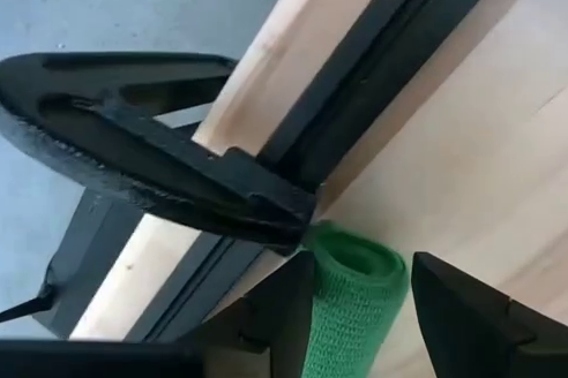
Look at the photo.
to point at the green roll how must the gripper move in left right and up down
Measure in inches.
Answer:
Move 0.1 inches to the right and 0.4 inches down to align with the green roll.
